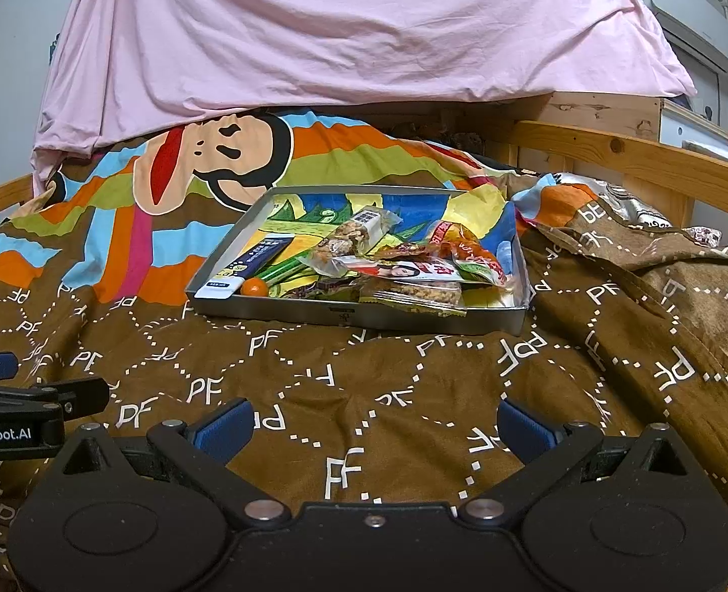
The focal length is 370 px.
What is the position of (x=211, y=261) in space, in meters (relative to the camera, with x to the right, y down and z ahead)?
(-0.187, -0.043, 0.435)

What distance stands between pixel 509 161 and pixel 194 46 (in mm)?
770

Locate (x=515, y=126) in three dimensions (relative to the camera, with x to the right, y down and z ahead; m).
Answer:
(0.314, -0.359, 0.689)

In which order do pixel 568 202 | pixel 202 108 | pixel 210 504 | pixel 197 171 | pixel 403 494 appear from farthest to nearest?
pixel 202 108
pixel 197 171
pixel 568 202
pixel 403 494
pixel 210 504

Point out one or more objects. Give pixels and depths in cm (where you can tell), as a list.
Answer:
- shallow metal tray (351, 315): 34.6 cm
- brown quilt (371, 391)
- small orange fruit (255, 286): 38.2 cm
- clear nut bar (351, 237)

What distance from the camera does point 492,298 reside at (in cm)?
35.9

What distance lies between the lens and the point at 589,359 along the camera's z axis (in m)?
0.25

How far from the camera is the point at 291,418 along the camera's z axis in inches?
9.62

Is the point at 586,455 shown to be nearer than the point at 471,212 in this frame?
Yes

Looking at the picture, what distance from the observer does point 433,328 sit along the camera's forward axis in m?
0.32

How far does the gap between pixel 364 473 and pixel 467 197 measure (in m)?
0.42

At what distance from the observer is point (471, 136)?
0.84m

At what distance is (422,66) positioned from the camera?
620mm

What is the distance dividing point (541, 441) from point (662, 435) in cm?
3.4

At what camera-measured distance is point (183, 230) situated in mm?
490

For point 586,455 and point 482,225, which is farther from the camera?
point 482,225

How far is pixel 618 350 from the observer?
227 mm

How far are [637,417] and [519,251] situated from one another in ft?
0.73
